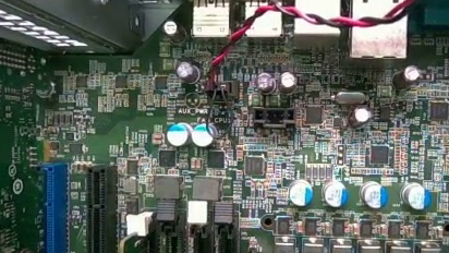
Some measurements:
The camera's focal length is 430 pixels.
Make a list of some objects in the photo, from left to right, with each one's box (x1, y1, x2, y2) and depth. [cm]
- silver cylindrical capacitor: [166, 123, 193, 147]; 15.5 cm
- silver cylindrical capacitor: [175, 61, 202, 84]; 15.2 cm
- silver cylindrical capacitor: [192, 123, 218, 148]; 15.4 cm
- silver cylindrical capacitor: [256, 72, 277, 95]; 14.8 cm
- silver cylindrical capacitor: [279, 72, 298, 95]; 14.7 cm
- silver cylindrical capacitor: [288, 179, 313, 207]; 15.2 cm
- silver cylindrical capacitor: [323, 181, 349, 208]; 15.2 cm
- silver cylindrical capacitor: [348, 106, 372, 129]; 14.6 cm
- silver cylindrical capacitor: [360, 182, 388, 209]; 15.0 cm
- silver cylindrical capacitor: [392, 65, 421, 91]; 14.5 cm
- silver cylindrical capacitor: [401, 182, 430, 210]; 15.0 cm

